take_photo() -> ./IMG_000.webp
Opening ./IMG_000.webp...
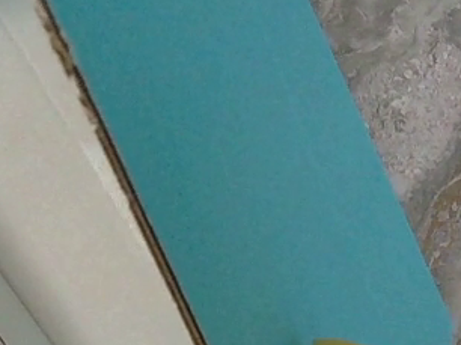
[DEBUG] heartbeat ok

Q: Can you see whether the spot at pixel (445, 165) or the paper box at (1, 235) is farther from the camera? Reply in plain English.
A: I think the spot at pixel (445, 165).
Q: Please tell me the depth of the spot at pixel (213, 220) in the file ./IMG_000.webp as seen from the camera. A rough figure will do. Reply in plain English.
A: 8 cm, roughly.
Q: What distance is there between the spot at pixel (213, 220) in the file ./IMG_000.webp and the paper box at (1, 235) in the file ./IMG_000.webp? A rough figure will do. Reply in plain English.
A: Approximately 15 cm.
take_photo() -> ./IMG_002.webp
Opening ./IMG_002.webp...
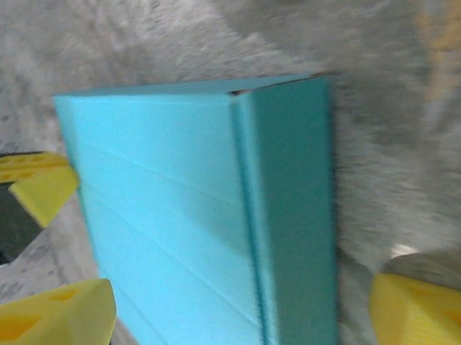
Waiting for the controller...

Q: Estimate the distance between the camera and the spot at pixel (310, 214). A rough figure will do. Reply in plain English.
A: Looks like 9 cm.
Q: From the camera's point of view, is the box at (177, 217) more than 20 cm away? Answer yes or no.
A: no
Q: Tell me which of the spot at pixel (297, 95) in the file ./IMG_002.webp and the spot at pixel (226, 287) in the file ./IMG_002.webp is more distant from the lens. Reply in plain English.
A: My answer is the spot at pixel (226, 287) in the file ./IMG_002.webp.
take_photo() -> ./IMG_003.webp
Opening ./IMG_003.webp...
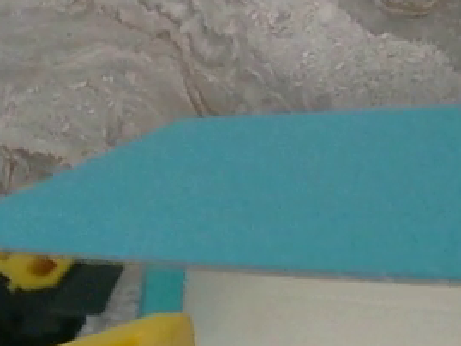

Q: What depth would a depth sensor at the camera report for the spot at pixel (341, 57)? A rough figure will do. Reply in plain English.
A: Approximately 36 cm.
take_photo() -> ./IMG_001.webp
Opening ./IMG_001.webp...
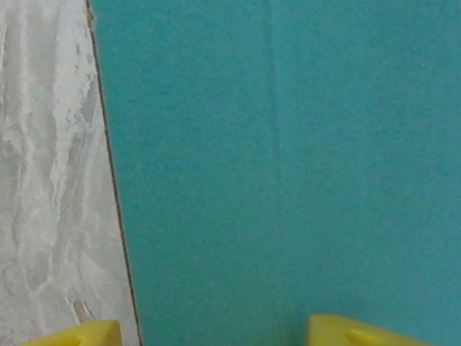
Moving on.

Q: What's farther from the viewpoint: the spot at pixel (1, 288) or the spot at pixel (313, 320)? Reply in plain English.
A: It would be the spot at pixel (1, 288).
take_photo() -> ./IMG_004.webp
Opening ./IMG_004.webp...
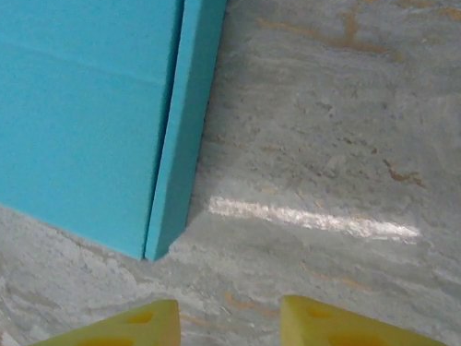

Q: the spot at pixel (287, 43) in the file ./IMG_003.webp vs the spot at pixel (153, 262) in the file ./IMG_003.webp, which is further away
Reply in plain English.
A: The spot at pixel (287, 43) in the file ./IMG_003.webp is the farther one.
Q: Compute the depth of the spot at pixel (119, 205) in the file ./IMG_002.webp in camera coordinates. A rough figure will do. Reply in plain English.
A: That's 17 cm.
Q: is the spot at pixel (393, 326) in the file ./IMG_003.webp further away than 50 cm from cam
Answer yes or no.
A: no
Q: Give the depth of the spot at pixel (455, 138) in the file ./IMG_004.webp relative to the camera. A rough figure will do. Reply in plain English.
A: 12 cm from the camera.
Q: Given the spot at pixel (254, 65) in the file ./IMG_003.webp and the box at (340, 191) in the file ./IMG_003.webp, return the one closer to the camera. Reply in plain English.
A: the box at (340, 191) in the file ./IMG_003.webp
